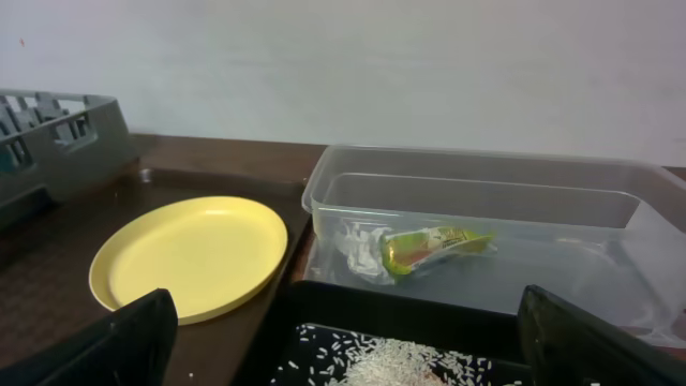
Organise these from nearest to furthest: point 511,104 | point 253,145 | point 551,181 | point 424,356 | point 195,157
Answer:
point 424,356 → point 551,181 → point 511,104 → point 195,157 → point 253,145

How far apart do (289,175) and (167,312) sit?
1.427ft

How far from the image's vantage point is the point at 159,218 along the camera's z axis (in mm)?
396

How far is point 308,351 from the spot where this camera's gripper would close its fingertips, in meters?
0.19

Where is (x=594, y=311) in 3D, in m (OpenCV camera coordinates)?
(0.223, 0.105, 0.301)

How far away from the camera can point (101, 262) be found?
32.9 centimetres

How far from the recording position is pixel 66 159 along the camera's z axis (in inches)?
18.38

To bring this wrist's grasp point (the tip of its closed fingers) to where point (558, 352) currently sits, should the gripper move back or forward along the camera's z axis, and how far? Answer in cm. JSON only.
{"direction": "back", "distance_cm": 2.0}

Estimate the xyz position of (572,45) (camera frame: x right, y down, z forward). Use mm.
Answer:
(324, -203, 478)

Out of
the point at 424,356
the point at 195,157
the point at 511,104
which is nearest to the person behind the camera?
the point at 424,356

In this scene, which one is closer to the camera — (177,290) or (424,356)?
(424,356)

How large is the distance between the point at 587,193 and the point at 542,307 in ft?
1.09

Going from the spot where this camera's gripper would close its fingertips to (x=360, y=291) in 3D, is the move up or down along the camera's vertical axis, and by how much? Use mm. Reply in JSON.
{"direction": "down", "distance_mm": 42}

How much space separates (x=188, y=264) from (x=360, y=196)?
19.0 cm

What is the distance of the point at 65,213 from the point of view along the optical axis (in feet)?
1.41

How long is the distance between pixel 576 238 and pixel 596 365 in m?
0.34

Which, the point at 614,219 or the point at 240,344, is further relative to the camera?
the point at 614,219

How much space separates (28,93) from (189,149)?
0.28 m

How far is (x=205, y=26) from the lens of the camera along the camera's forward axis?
555mm

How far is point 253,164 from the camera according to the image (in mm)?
558

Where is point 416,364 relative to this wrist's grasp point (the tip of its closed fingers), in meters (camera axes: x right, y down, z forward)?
(0.056, 0.092, 0.160)

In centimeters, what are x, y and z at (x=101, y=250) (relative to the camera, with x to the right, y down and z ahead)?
(-23.4, 5.8, 33.8)

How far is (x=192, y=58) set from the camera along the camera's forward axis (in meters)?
0.58

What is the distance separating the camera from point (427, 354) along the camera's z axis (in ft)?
0.86

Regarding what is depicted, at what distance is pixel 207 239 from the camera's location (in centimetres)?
38.3

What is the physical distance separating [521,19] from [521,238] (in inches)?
12.64

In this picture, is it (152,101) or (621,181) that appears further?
(152,101)
